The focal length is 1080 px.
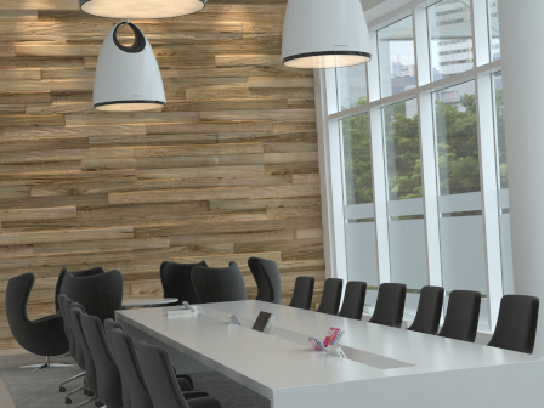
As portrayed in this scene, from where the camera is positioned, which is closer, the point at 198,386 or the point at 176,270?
the point at 198,386

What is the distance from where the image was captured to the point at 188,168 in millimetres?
16444

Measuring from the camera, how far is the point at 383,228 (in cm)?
1513

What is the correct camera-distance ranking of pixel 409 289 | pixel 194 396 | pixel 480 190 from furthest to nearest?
pixel 409 289 → pixel 480 190 → pixel 194 396

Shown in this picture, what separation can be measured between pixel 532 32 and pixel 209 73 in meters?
7.64

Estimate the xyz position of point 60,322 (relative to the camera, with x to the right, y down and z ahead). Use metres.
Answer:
(-2.44, 1.37, 12.69)

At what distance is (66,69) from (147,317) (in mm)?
6918

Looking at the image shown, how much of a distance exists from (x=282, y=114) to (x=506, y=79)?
23.5 ft

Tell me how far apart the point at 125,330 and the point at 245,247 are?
17.6ft

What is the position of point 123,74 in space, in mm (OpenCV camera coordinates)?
(-1752, -1531, 13021)

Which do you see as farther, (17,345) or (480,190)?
(17,345)

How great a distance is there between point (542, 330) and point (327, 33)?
3392 millimetres

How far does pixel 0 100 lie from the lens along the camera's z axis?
15859 mm

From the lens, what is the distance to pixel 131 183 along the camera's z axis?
16225mm

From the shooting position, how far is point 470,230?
12807 mm

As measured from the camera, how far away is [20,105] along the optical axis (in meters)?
15.9

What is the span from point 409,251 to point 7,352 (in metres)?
5.74

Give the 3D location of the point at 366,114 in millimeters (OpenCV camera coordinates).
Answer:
(1376, -1300, 15675)

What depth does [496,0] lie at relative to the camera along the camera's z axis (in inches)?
471

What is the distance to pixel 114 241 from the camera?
16.2 metres

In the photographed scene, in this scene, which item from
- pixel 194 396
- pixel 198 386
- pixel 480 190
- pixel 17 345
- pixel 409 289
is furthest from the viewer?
pixel 17 345

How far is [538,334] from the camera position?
9.65 metres
